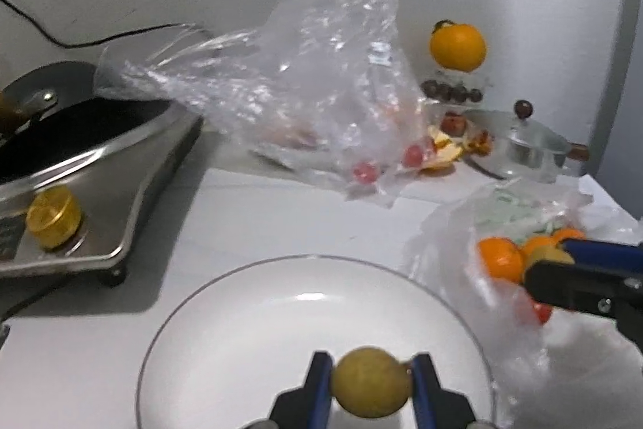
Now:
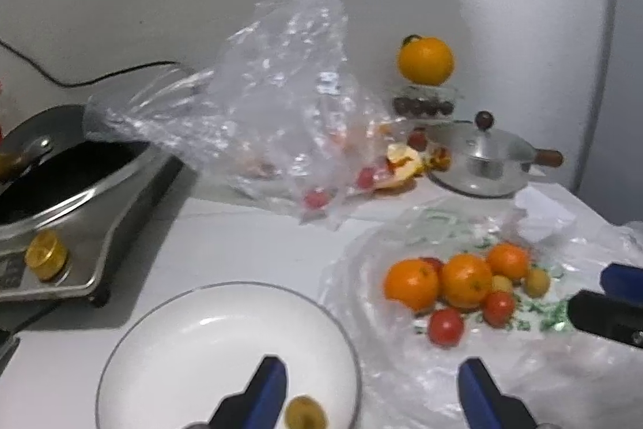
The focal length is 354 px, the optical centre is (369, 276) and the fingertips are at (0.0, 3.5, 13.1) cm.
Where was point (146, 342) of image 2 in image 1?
[200, 324]
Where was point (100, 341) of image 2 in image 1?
[115, 328]
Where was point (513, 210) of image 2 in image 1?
[578, 196]
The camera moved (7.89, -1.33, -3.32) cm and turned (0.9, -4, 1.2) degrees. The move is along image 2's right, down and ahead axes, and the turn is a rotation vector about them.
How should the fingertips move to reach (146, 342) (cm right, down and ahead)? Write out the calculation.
Match in image 1: (200, 324)
Lens distortion: too large to triangulate
Estimated depth ~ 21.9 cm
Right of the camera ~ -16.4 cm
Down from the camera ~ 4.9 cm
From the fingertips = (right, down, depth) - fingertips = (-16.4, 4.9, 21.9) - (0.0, 3.5, 13.1) = (-16.4, 1.4, 8.8) cm
Between the fingers? no
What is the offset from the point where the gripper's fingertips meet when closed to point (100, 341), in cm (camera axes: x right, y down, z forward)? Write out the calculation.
Match in image 1: (115, 328)
Lens distortion: too large to triangulate
Estimated depth ~ 24.1 cm
Right of the camera ~ -23.7 cm
Down from the camera ~ 5.7 cm
From the fingertips = (right, down, depth) - fingertips = (-23.7, 5.7, 24.1) - (0.0, 3.5, 13.1) = (-23.7, 2.2, 11.0) cm
Between the fingers? no
